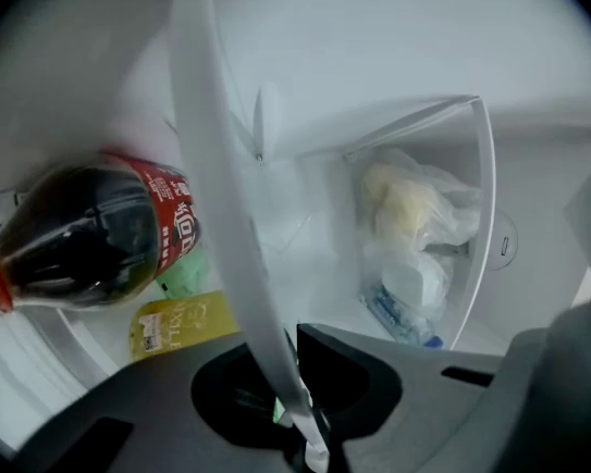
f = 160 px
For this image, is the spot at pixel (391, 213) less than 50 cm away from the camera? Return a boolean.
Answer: True
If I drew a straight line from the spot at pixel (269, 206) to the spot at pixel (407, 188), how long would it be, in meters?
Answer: 0.247 m
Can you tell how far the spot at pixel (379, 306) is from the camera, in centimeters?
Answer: 34.6 cm
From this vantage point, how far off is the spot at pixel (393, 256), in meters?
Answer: 0.270 m
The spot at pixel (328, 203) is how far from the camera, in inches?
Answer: 14.0 in
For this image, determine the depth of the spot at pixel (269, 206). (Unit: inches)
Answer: 12.9 in
